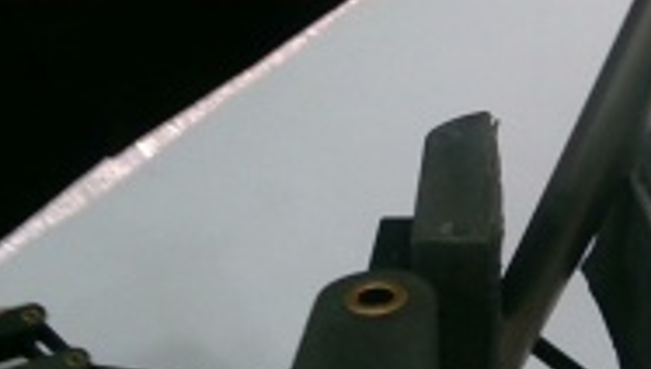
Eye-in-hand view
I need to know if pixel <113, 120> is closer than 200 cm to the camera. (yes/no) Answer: yes
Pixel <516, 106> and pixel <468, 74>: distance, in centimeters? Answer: Close to 3.9 cm.
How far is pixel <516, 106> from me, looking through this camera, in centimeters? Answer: I'd say 35.8 cm.
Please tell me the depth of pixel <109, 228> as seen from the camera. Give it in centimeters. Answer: It's roughly 40.0 cm from the lens.
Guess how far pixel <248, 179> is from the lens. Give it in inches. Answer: 15.4 in or so.
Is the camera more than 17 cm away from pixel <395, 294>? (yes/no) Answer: no
